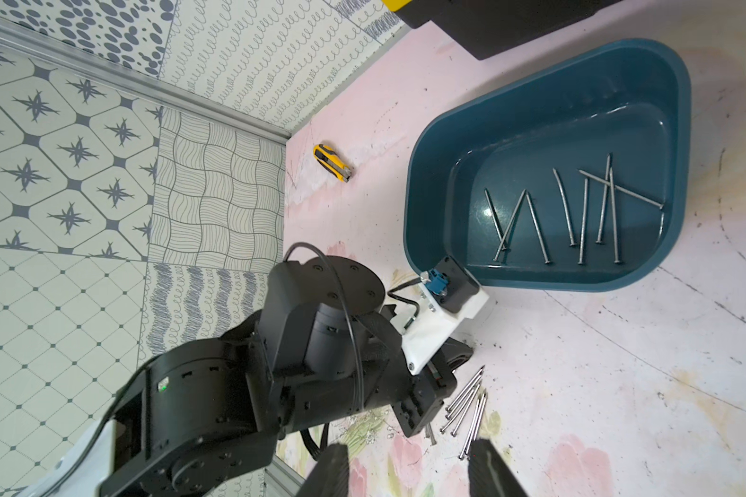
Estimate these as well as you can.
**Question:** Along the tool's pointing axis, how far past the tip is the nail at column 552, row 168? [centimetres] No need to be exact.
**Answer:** 26

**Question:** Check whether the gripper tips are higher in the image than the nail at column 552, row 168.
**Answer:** no

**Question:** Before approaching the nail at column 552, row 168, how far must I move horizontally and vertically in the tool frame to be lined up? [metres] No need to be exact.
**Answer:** right 0.14, up 0.04

